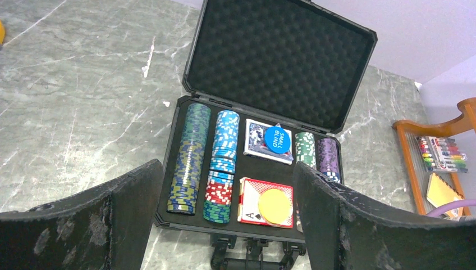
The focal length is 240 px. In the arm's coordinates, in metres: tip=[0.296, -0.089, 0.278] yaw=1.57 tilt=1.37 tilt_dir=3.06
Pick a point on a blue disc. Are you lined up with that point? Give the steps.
Blue disc: at (277, 137)
Spot straight below the gripper: (173, 215)
Gap right in the image ≈ 0.152 m
Gap up in the image ≈ 0.135 m
Image right, in the arm's axes = (cos(yaw), sin(yaw)) = (cos(1.57), sin(1.57)) = (0.001, 1.000)
Image up, in the arm's axes = (-sin(yaw), cos(yaw)) = (-1.000, 0.001)
Move = gap right × image right + gap up × image up = 0.152 × (0.001, 1.000) + 0.135 × (-1.000, 0.001) = (-0.135, 0.152) m
New position = tip + move = (0.296, -0.089) + (-0.135, 0.152) = (0.161, 0.063) m
Distance to move = √((-0.135)² + 0.152²) = 0.203 m
Lined up (within 0.02 m)? 0.203 ≥ 0.02, so no
